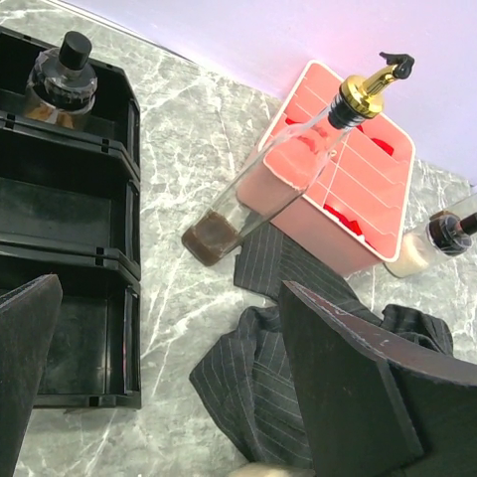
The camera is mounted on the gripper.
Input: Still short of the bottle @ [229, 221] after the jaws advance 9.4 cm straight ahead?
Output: Yes.
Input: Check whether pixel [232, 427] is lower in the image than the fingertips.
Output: Yes.
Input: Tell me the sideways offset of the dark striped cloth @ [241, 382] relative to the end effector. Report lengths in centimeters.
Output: 6.0 to the right
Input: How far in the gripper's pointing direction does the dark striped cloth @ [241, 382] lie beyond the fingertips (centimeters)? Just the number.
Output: 5.1
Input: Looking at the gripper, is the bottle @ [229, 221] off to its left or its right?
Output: right
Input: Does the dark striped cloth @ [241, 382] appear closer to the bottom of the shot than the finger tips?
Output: Yes.
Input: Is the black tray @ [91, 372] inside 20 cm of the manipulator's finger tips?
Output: No.
